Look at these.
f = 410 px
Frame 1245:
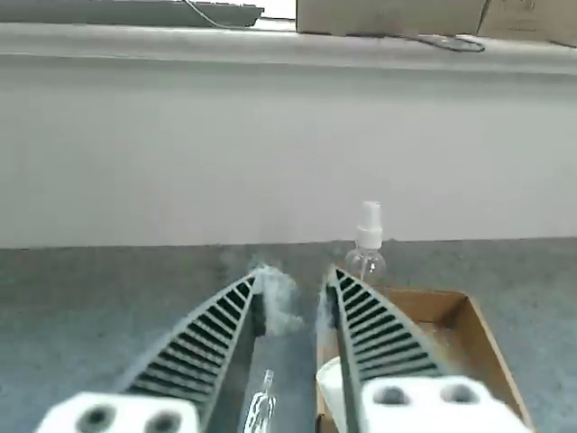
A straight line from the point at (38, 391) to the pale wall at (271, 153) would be thirty-six centimetres long.
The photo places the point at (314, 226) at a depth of sixty-one centimetres.
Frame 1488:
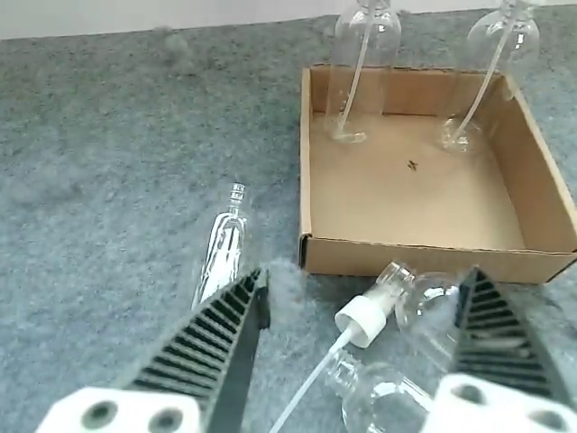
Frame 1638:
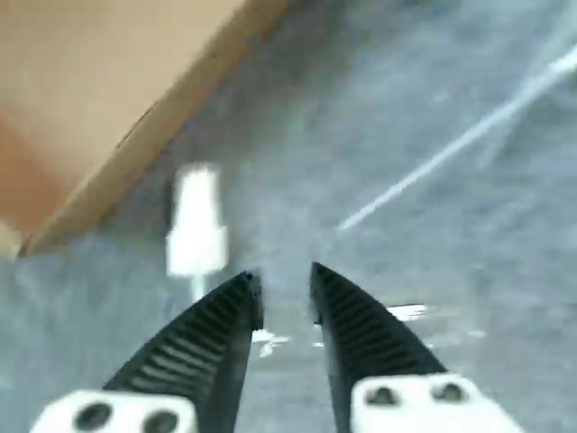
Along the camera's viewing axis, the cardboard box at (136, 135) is fourteen centimetres out.
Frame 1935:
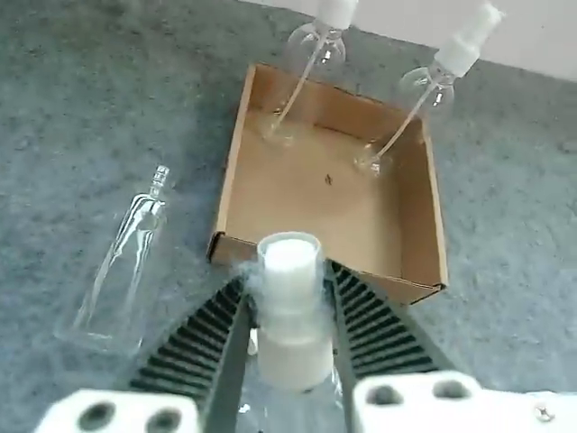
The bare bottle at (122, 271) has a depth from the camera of twenty-four centimetres.
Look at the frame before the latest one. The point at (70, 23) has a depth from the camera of seventeen centimetres.
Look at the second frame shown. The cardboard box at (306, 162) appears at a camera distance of twenty-four centimetres.
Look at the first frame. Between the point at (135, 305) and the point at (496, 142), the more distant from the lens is the point at (496, 142).
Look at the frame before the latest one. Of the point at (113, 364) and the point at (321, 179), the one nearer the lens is the point at (321, 179).
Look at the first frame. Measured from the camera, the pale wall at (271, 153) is fifty-five centimetres away.
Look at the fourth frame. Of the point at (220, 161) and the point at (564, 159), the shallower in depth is the point at (220, 161).
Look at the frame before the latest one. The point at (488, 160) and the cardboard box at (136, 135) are thirteen centimetres apart.
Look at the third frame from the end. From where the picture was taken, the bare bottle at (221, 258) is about twenty-five centimetres away.
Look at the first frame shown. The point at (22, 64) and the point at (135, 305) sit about thirty centimetres from each other.
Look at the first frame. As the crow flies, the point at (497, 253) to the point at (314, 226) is twenty-eight centimetres.
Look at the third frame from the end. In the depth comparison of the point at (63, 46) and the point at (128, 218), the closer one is the point at (128, 218).
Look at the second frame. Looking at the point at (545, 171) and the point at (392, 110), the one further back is the point at (392, 110).
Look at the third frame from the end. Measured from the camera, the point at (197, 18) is thirty-nine centimetres away.
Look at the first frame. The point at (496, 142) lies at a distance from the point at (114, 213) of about fifty-four centimetres.
